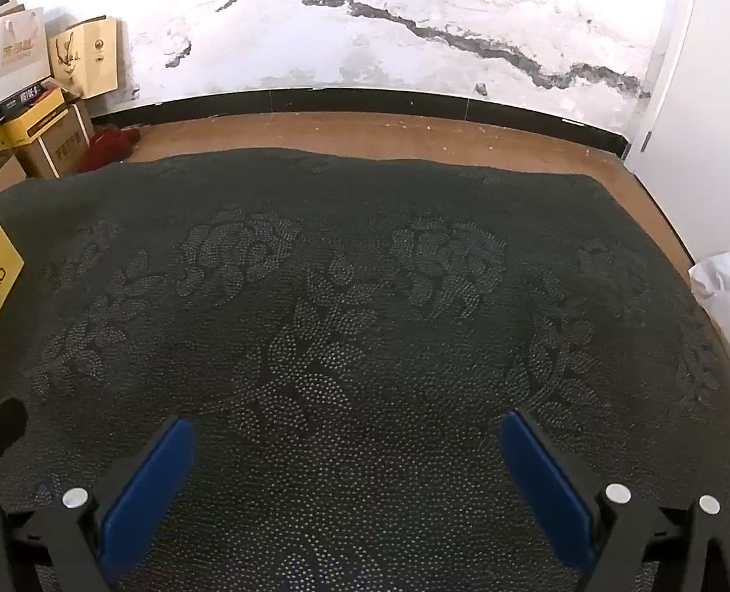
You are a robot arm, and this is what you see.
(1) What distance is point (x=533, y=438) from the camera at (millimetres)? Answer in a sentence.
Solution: Relative to the camera, point (x=533, y=438) sits at a depth of 91 millimetres.
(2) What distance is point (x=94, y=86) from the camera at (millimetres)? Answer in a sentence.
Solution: Relative to the camera, point (x=94, y=86) sits at a depth of 1043 millimetres.
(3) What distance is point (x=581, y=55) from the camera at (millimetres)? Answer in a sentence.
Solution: Relative to the camera, point (x=581, y=55) sits at a depth of 1100 millimetres.
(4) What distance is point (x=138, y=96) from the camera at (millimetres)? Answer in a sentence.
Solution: Relative to the camera, point (x=138, y=96) sits at a depth of 1264 millimetres.
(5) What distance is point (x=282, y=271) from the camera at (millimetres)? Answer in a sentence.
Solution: Relative to the camera, point (x=282, y=271) sits at a depth of 262 millimetres.
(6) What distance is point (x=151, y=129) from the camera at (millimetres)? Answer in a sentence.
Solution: Relative to the camera, point (x=151, y=129) sits at a depth of 1352 millimetres.
